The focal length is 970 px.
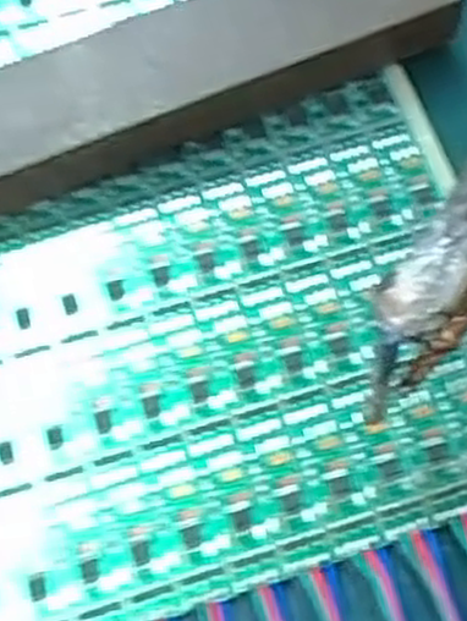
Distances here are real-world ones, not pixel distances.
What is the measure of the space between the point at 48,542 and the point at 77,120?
0.337ft

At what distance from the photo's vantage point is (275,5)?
255mm

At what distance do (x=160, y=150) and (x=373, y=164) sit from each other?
0.187 feet

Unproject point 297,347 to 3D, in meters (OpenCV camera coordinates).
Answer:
(0.016, 0.009, 0.239)

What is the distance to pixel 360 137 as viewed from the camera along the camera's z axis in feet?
0.86

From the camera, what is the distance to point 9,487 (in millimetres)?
228

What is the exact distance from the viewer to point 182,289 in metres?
0.25

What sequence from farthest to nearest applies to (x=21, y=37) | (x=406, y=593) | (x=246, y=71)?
(x=21, y=37)
(x=246, y=71)
(x=406, y=593)

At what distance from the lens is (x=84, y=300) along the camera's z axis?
245 mm

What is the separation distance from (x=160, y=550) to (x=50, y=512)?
27 mm

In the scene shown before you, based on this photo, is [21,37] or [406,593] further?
[21,37]

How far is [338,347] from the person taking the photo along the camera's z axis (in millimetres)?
239

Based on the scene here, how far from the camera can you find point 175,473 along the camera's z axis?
0.23 m

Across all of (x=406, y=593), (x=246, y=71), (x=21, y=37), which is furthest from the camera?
(x=21, y=37)

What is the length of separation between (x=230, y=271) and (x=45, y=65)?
0.07m

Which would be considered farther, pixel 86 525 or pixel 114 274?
pixel 114 274

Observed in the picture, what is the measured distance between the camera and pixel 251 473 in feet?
0.75

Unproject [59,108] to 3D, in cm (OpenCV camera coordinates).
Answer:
(-4.4, -5.1, 24.5)

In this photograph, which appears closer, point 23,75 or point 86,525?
point 86,525

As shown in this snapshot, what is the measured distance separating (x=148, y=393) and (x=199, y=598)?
0.163ft

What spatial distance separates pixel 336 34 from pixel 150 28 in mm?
49

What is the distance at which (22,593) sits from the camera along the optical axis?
0.22 meters

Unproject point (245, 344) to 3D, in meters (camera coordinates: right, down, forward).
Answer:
(0.003, 0.008, 0.240)
